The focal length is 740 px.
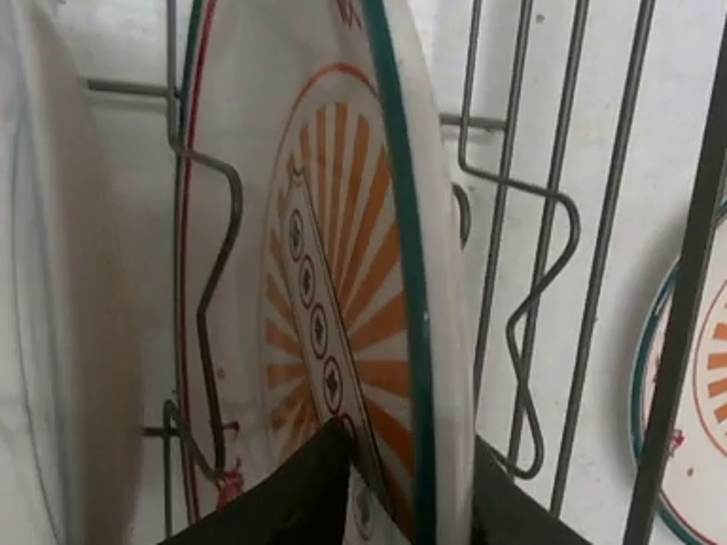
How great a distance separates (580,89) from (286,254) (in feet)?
0.493

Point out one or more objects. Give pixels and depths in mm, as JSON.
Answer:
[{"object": "gripped plate", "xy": [343, 267], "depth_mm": 140}]

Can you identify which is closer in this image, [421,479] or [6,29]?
[421,479]

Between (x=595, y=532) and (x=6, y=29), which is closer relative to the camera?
(x=6, y=29)

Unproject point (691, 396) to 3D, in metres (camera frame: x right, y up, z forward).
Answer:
(0.141, -0.053, 0.303)

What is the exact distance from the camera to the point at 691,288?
6.72 inches

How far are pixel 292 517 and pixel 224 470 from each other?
138mm

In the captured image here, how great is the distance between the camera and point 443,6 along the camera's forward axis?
257mm

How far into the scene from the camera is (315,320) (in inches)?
6.17

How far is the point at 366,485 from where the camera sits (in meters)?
0.131

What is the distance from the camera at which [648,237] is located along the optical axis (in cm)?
28.6

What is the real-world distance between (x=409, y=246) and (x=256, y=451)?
0.123 m

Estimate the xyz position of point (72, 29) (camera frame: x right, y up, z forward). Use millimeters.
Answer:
(-87, 73, 242)

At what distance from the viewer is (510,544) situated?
81mm

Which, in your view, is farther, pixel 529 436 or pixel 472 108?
pixel 529 436

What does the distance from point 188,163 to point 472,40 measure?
0.104 meters

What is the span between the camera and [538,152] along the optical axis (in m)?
0.273

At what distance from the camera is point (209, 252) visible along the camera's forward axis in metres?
0.231
